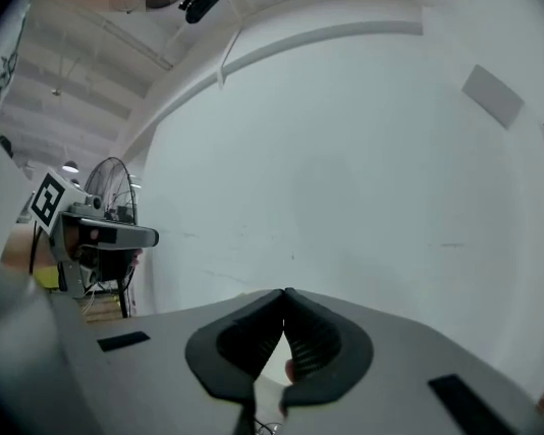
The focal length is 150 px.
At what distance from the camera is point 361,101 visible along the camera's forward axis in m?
0.439

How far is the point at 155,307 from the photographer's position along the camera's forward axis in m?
0.881

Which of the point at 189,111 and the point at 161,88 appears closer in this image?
the point at 189,111

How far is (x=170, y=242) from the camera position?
832mm

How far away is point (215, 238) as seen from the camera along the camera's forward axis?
0.657 meters

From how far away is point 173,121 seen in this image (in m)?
1.150

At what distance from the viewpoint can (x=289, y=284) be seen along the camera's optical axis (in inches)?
18.93

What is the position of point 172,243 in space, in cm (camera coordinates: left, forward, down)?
(58.1, 82.0, 15.7)

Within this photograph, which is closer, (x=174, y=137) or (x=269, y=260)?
(x=269, y=260)

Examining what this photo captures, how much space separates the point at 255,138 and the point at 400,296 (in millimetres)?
792

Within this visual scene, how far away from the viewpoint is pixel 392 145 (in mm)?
381

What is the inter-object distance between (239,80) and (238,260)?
3.503ft

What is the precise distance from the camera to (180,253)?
76.8cm

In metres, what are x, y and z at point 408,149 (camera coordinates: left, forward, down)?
(-0.427, 0.357, -0.214)

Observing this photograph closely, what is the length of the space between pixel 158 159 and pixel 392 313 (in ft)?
5.723

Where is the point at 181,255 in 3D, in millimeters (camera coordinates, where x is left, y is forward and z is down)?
(485, 761, 204)

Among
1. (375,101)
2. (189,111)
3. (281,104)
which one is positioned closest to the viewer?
(375,101)

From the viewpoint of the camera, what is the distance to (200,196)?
2.458ft

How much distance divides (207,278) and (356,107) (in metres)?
0.935

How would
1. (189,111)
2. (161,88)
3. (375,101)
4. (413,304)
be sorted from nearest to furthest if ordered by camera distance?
(413,304), (375,101), (189,111), (161,88)

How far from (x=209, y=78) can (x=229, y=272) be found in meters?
1.394

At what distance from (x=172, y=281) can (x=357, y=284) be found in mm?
927

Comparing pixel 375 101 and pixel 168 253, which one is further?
pixel 168 253
